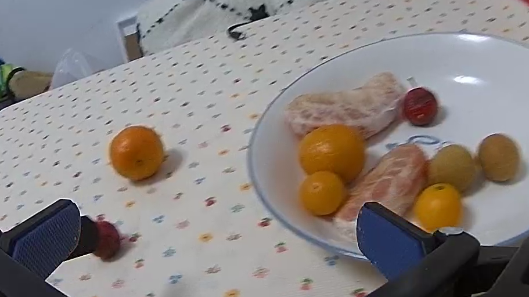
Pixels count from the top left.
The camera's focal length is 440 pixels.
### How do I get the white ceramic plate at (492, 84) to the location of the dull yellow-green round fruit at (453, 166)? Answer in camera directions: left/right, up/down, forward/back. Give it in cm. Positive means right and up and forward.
[-6.5, -4.5, -5.3]

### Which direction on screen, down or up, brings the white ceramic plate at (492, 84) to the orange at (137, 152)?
down

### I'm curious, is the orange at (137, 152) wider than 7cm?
No.

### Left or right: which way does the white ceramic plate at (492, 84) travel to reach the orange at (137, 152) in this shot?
left

